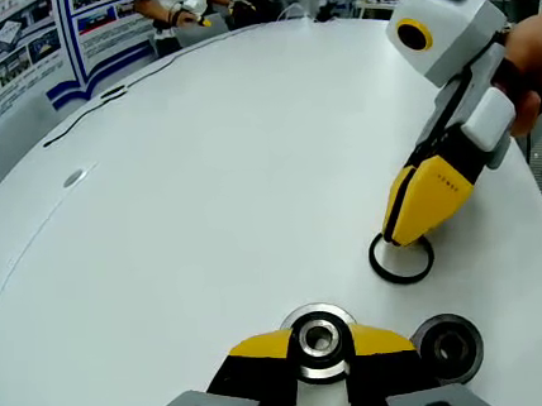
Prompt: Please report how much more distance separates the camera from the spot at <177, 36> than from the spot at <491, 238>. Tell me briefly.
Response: The spot at <177, 36> sits 1.038 m further back.

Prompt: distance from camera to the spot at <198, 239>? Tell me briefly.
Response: Somewhere near 0.207 m.

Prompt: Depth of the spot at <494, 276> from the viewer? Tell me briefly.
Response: Close to 0.129 m.

